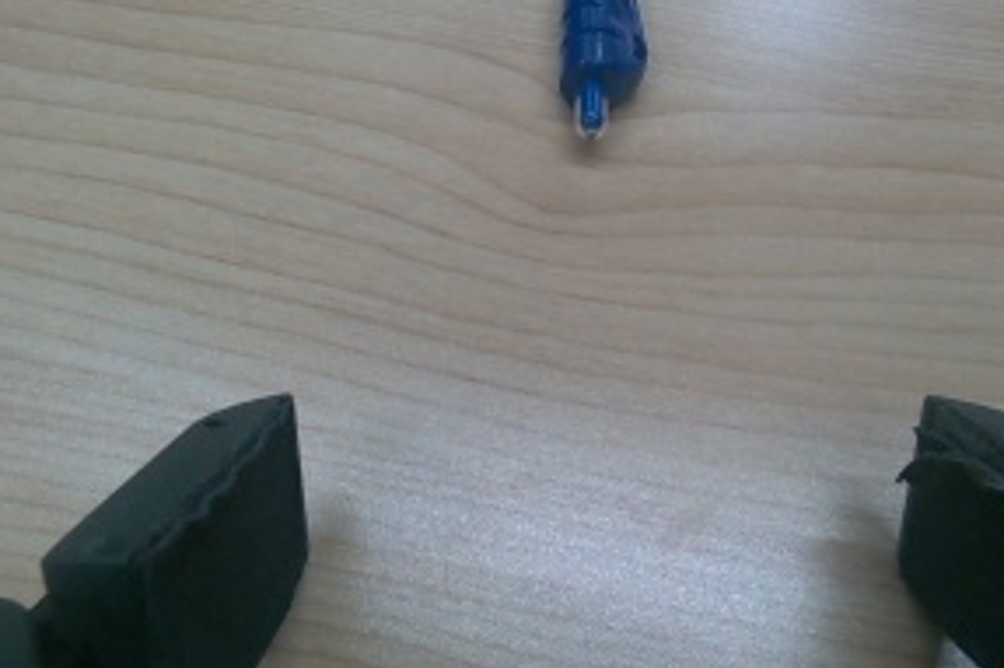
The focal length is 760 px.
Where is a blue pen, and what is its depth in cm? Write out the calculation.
Location: (603, 71)
Edge pixels: (564, 57), (645, 57)
Size in the image = 645 - 564 = 81 px
Physical size ~ 1.5 cm
Distance from the camera = focal length * physical size / size in the image = 760 * 1.5 / 81 = 14.1 cm
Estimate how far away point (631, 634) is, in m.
0.099
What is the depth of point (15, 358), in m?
0.117
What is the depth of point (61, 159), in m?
0.138
